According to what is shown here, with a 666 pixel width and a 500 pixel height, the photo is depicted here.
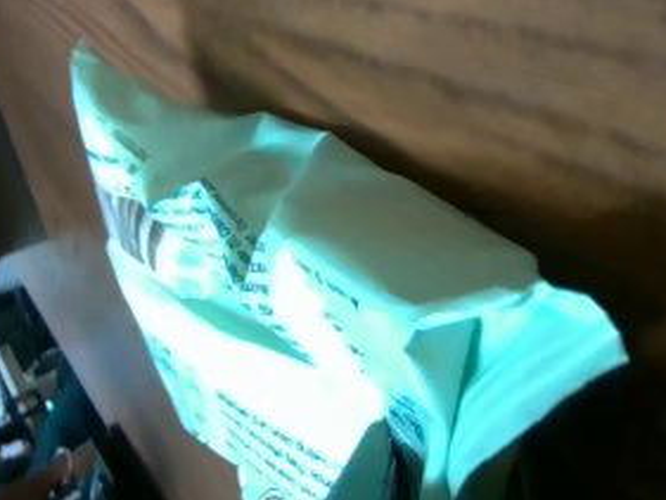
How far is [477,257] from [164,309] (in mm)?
62

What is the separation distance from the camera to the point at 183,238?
118 mm

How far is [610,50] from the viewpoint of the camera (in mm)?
68

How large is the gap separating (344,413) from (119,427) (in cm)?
47.9

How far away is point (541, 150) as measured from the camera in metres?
0.082

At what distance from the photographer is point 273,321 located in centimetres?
10.8

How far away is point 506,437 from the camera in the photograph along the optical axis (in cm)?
7.8

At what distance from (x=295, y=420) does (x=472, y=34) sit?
60 mm

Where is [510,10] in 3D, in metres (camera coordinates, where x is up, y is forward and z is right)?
(0.025, 0.077, 0.019)

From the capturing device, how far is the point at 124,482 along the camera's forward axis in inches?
21.37

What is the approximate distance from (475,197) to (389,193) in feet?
0.041

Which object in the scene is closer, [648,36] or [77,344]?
[648,36]

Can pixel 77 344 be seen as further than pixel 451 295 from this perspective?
Yes

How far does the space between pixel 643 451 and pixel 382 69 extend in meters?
0.059

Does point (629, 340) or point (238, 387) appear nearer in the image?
point (629, 340)

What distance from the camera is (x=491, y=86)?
8.5 cm

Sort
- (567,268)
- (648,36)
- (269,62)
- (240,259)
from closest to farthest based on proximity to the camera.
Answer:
(648,36) → (567,268) → (240,259) → (269,62)

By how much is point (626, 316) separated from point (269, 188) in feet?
0.175

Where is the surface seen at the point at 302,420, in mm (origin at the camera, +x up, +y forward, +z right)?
(-23, 111, -4)

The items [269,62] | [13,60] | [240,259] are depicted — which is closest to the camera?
[240,259]

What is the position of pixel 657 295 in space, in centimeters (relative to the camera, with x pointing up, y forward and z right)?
(-0.5, 7.5, 3.3)

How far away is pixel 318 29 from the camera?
0.374 ft

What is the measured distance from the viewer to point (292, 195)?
10.4cm
